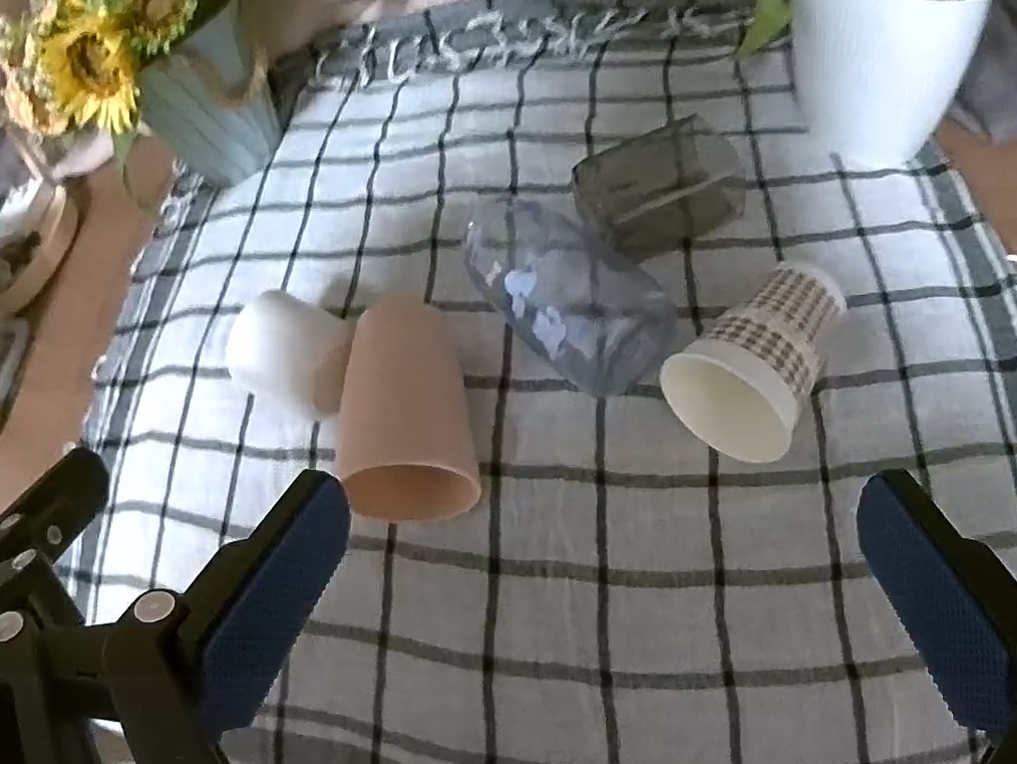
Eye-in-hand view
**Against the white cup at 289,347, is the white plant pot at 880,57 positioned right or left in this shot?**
right

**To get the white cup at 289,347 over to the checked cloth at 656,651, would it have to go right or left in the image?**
right

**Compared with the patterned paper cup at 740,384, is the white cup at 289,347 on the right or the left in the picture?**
left

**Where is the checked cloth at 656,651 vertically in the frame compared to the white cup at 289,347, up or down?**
down

